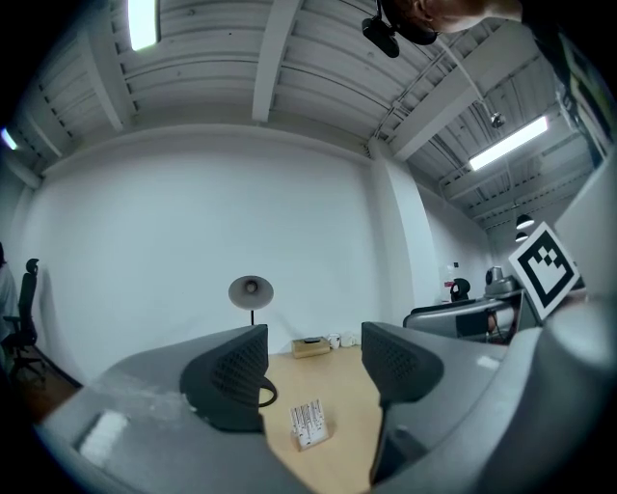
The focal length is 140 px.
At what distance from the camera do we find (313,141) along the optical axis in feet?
4.047

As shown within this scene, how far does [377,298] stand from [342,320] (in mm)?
372

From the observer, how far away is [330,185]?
49.32 inches

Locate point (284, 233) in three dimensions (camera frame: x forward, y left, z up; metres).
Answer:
(1.016, 0.186, 0.122)

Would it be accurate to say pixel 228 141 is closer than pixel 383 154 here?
Yes

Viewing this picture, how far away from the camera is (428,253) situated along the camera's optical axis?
1.177 meters

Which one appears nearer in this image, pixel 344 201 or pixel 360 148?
pixel 344 201

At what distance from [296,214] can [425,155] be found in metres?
2.131

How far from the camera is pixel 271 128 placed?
109.7 centimetres

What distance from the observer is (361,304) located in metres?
1.082

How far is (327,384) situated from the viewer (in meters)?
0.487

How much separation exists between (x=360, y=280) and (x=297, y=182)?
0.950m

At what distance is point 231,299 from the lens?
406 mm

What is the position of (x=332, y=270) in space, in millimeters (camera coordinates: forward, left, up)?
(1065, -154, -151)

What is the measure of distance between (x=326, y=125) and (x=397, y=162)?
3.017ft

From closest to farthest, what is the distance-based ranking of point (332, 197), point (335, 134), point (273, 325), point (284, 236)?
1. point (273, 325)
2. point (284, 236)
3. point (332, 197)
4. point (335, 134)

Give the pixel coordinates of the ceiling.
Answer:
(290, 68)

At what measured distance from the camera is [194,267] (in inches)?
30.49
